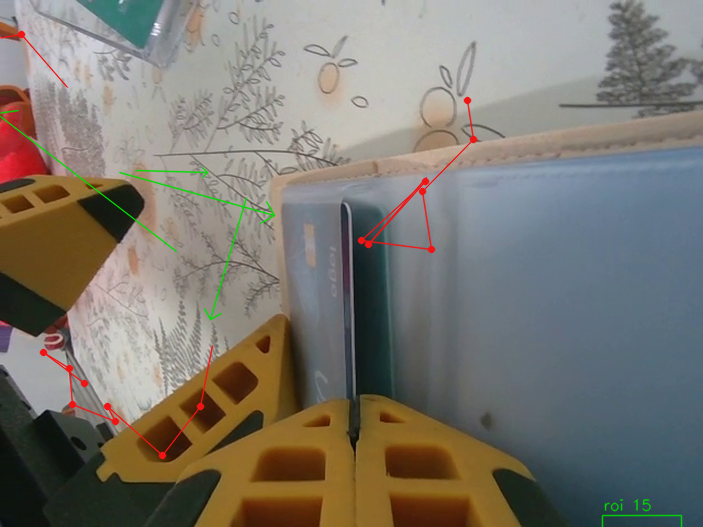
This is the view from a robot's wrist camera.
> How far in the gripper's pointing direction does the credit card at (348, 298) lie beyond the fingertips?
approximately 2.2 cm
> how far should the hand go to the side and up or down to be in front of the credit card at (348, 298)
0.2 cm left, 1.8 cm up
